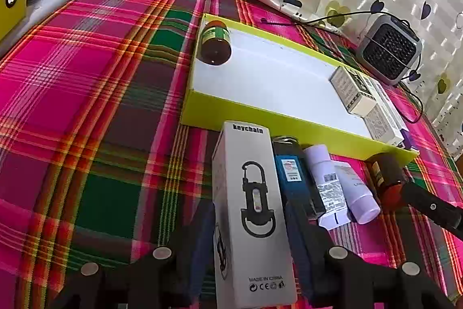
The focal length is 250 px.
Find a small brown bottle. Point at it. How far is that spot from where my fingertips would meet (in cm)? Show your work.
Where the fingertips would meet: at (250, 205), depth ≈ 13.1 cm
Small brown bottle: at (214, 38), depth ≈ 22.8 cm
Ahead = object depth - fingertip depth = 22.8 - 13.1 = 9.7 cm
Right of the fingertips ≈ -3.6 cm
Down from the fingertips ≈ -13.6 cm
Distance = √(ahead² + right² + down²) = √(9.7² + (-3.6)² + (-13.6)²) = 17.1 cm
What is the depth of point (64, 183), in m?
0.120
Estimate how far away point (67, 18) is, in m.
0.214
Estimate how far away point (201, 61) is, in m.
0.245
